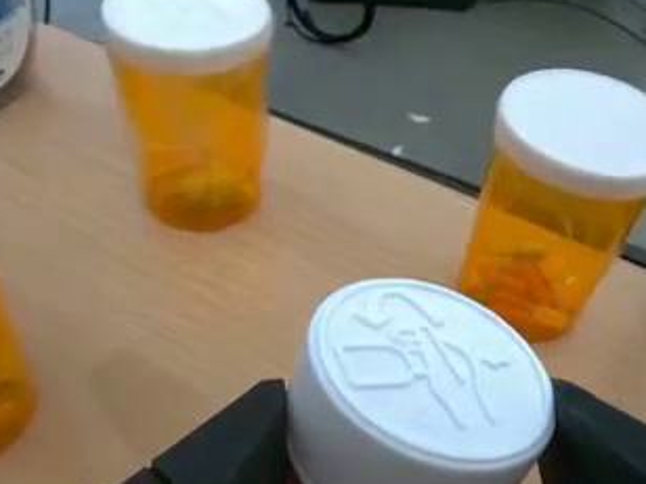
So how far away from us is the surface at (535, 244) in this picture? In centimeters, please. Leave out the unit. 17.7
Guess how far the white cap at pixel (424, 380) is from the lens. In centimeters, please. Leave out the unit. 9.4
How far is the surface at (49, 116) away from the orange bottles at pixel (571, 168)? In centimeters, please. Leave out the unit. 19.3
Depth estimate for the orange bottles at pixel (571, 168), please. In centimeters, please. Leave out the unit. 15.6
